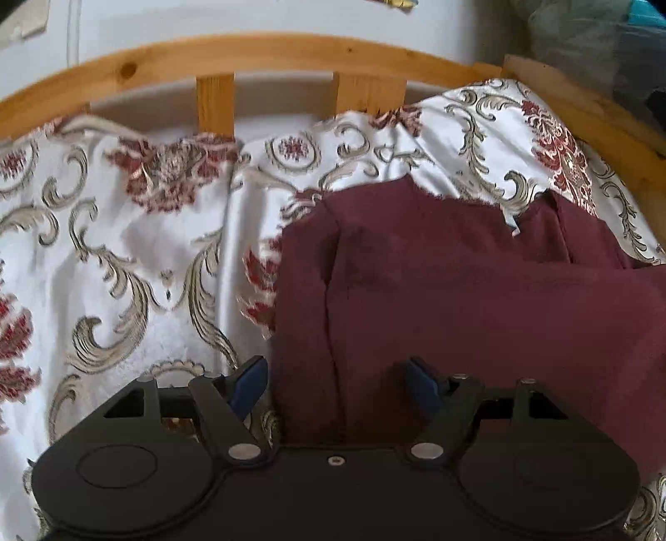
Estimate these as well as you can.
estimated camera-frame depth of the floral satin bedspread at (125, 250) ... 223 mm
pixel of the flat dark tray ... not in view
